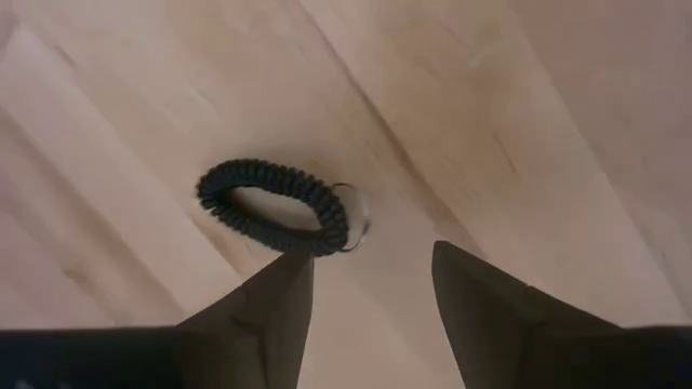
Measure the gap from the fingertips to the black spring keychain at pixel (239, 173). Answer in cm. No need to be exact. Return JSON.
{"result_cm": 6}

